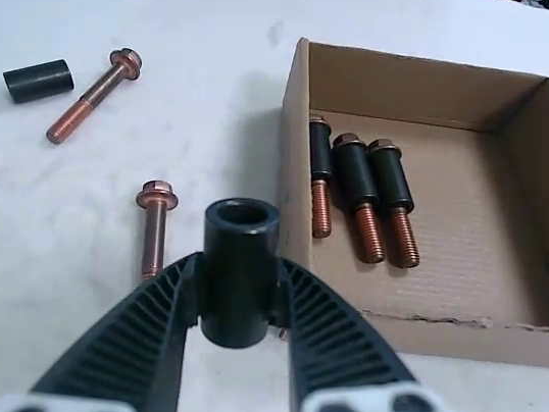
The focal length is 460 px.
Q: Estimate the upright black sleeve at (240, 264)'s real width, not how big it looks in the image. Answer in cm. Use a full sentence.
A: The breadth of the upright black sleeve at (240, 264) is about 2.1 centimeters.
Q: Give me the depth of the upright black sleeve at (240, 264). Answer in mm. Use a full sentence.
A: Measured from the camera, the upright black sleeve at (240, 264) is 119 millimeters away.
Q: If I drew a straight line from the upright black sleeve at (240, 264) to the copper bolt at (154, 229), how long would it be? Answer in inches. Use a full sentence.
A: Between the upright black sleeve at (240, 264) and the copper bolt at (154, 229), the distance is 5.2 inches.
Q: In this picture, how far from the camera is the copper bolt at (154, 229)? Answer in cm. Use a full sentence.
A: The range from the camera to the copper bolt at (154, 229) is 24.2 centimeters.
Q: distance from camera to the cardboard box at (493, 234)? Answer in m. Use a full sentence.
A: Along the camera's viewing axis, the cardboard box at (493, 234) is 0.287 meters out.
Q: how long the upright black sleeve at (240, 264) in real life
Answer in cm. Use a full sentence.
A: In the real world, the longest dimension of the upright black sleeve at (240, 264) is about 4.3 centimeters.
